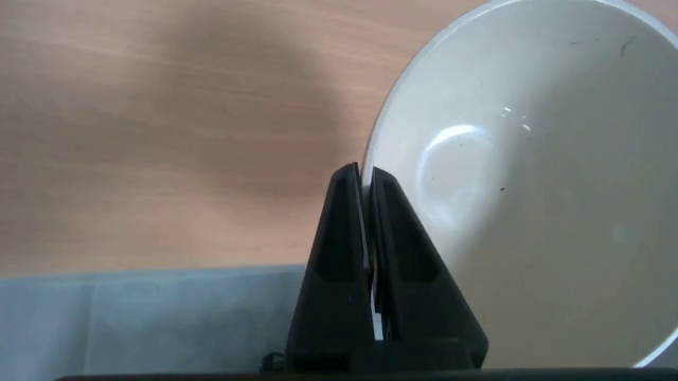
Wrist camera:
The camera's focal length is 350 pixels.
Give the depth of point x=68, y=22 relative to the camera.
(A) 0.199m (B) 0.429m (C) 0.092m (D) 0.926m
A
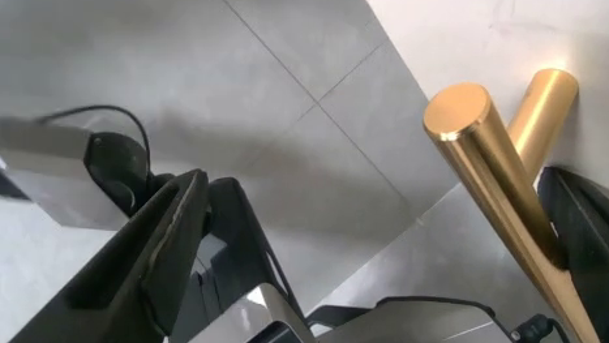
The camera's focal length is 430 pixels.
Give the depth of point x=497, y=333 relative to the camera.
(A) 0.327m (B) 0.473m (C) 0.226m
B
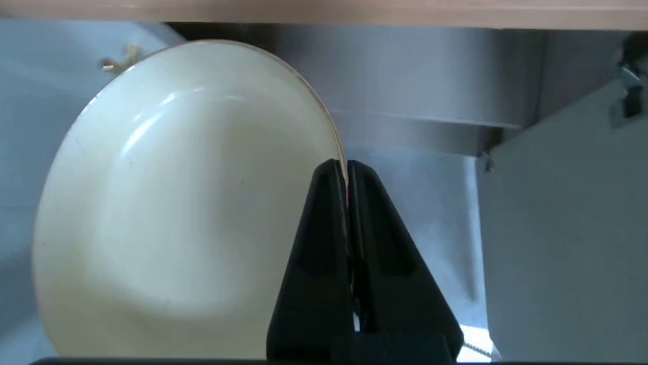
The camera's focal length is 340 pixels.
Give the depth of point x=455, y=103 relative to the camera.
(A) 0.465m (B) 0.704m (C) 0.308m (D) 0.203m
A
